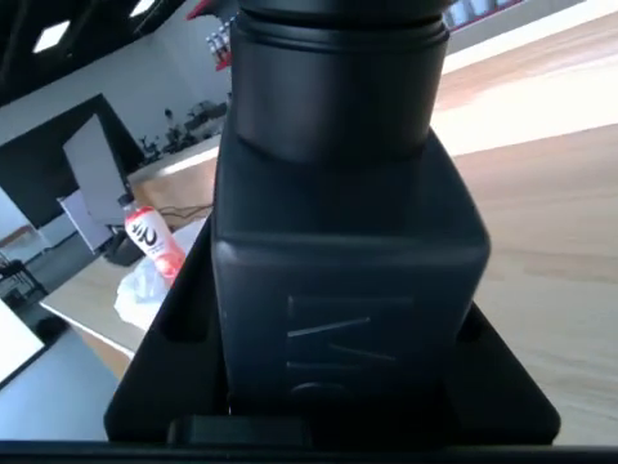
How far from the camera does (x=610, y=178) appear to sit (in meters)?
0.461

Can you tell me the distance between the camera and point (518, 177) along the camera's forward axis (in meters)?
0.550

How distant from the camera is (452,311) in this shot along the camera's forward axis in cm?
6.3

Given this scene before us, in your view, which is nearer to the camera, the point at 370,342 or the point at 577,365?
the point at 370,342

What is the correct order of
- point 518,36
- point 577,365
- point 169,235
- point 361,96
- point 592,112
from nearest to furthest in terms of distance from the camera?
point 361,96 → point 577,365 → point 518,36 → point 592,112 → point 169,235

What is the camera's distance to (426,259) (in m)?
0.057

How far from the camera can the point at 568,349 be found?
1.071 feet

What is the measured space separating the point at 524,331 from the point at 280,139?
14.00 inches

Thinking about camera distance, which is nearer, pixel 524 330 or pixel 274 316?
pixel 274 316

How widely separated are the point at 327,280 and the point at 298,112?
0.082 feet

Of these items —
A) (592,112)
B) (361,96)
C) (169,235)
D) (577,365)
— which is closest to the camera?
(361,96)

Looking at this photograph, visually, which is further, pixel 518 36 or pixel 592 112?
pixel 592 112

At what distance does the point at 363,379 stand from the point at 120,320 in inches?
34.36

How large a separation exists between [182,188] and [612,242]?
3.689ft

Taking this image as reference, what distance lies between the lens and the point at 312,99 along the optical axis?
0.199 feet

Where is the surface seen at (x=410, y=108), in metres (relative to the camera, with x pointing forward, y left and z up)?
(0.064, -0.015, 0.018)

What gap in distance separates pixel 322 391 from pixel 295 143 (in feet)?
0.138

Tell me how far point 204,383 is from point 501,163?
1.998ft

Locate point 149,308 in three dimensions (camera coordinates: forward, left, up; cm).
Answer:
(67.2, 26.4, -12.8)

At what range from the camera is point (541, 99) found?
56.6 cm

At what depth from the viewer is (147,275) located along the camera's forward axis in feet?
2.554

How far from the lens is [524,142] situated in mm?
615

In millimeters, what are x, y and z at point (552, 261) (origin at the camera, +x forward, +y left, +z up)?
(405, -225, -27)
